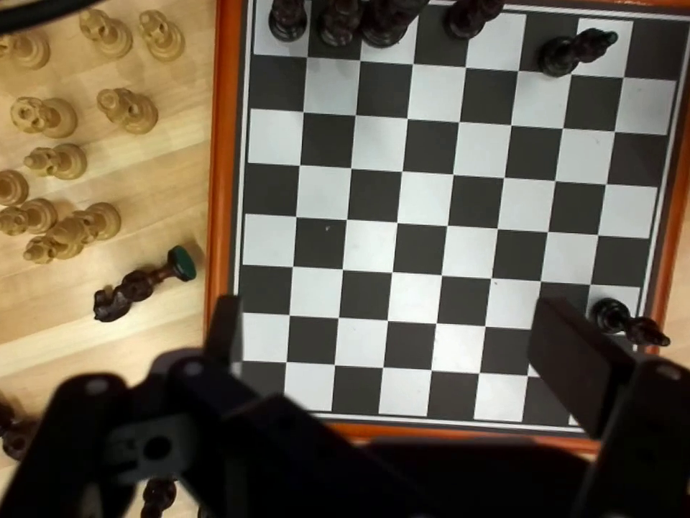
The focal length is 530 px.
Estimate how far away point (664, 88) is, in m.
0.397
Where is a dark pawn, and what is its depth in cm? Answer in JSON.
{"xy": [611, 315], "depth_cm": 41.0}
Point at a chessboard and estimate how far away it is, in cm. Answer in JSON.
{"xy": [448, 185], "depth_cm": 40.7}
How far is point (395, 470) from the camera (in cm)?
8.0
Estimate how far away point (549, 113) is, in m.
0.398
